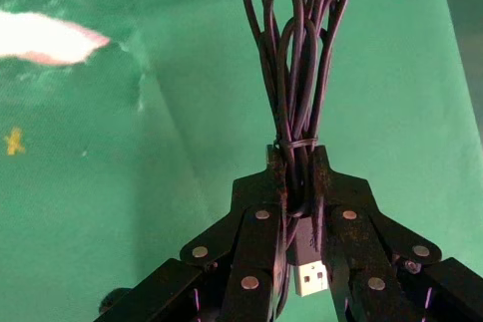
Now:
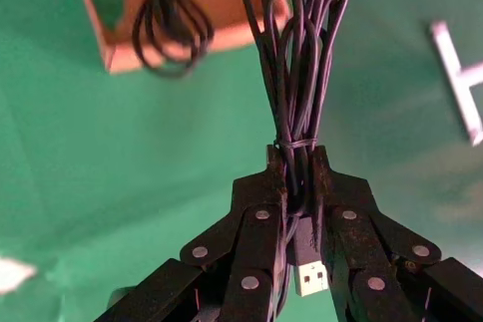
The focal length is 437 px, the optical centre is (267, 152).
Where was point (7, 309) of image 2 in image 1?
[78, 84]
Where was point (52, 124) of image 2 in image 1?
out of view
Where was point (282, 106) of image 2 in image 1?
on the gripper
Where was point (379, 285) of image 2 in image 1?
on the gripper
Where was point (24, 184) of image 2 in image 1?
out of view
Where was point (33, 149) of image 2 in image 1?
out of view
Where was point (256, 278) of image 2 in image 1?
on the gripper
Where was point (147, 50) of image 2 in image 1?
out of view
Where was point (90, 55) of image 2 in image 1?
out of view
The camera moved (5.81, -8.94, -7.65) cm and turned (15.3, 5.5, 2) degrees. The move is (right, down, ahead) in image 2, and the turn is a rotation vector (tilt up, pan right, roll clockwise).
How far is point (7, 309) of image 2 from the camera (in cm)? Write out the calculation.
Same point in image 1: (78, 84)
Lens distortion: small
Without the rotation = (78, 84) rotated by (-15.3, -5.5, -2) degrees = (26, 209)
Parallax in y = 209 - 309 = -100 px
Pixels from centre = 209 - 152 = 57 px
Depth = (focal length * move down - pixels from centre * move ahead) / parallax = (437 * (-8.94) - 57 * (-7.65)) / (-100) = (-3906.78 - (-436.05)) / (-100) = -3470.73 / (-100) = 34.7 cm
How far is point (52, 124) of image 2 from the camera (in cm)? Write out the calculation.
Same point in image 1: out of view, so can't triangulate
Depth by eye ~ 37.7 cm
